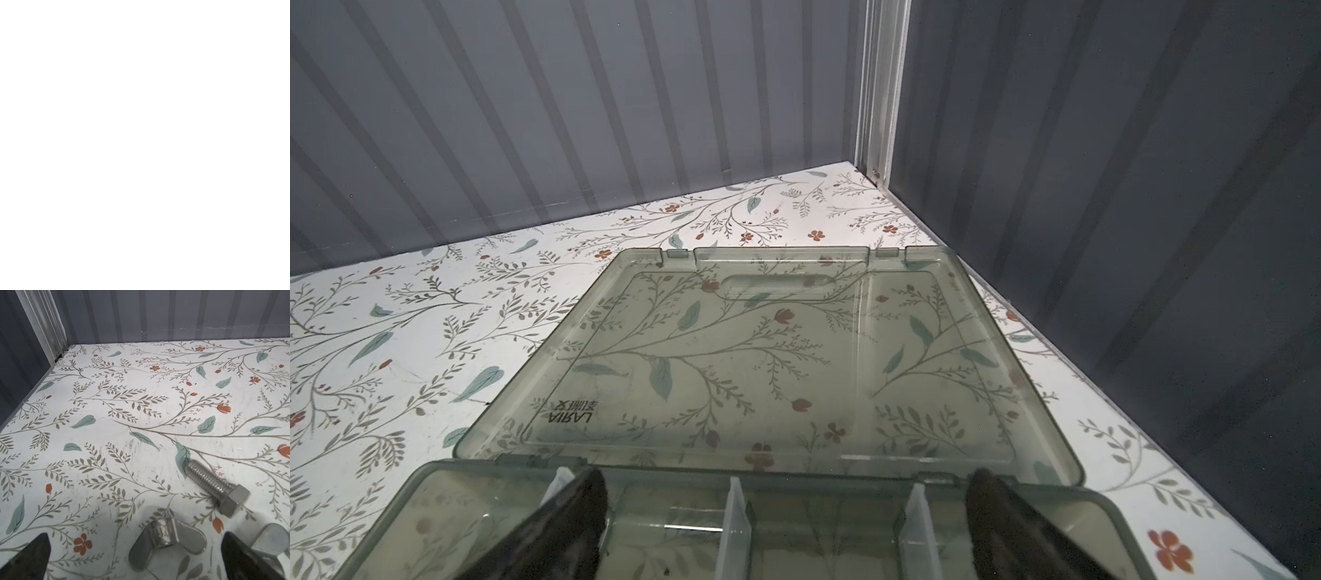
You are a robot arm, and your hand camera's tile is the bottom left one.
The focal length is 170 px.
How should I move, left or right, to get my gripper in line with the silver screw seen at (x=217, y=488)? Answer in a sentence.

From the hand's current position, the silver screw seen at (x=217, y=488) is to the right.

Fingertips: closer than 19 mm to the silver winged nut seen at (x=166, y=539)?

no

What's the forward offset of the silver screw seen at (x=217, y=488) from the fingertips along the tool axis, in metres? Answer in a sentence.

Projected onto the approach axis, the distance from the fingertips to the silver screw seen at (x=217, y=488) comes to 0.048 m.

